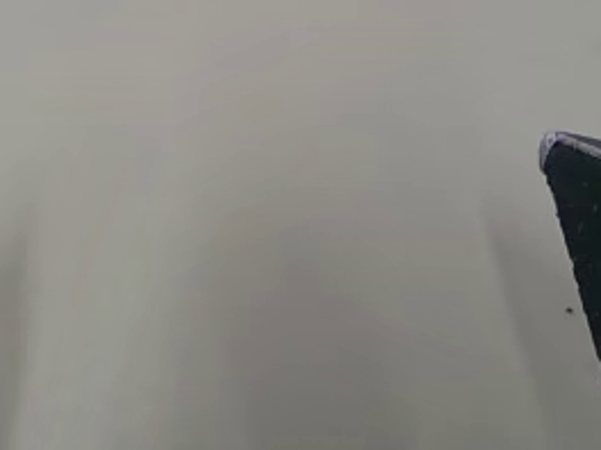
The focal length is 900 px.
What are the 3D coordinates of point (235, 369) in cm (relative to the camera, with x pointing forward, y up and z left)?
(12.3, -1.9, 0.9)

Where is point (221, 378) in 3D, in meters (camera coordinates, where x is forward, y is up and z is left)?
(0.123, -0.020, 0.011)

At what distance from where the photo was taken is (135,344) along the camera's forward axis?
126 mm

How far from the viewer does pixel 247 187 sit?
143 millimetres

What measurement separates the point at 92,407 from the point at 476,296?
5.3 centimetres

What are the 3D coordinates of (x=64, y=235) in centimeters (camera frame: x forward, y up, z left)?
(13.8, -0.2, 3.7)

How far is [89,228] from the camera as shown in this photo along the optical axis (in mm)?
139

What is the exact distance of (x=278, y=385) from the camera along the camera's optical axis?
0.121 m

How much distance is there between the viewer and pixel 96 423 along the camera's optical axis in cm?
11.9

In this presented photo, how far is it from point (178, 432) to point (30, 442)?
1.9 centimetres

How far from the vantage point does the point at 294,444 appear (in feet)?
0.380

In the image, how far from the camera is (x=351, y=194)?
14.1cm

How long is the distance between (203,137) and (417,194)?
3.6cm

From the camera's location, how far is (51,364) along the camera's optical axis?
125mm

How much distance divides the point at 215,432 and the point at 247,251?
29mm

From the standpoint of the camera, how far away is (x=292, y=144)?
0.487 ft
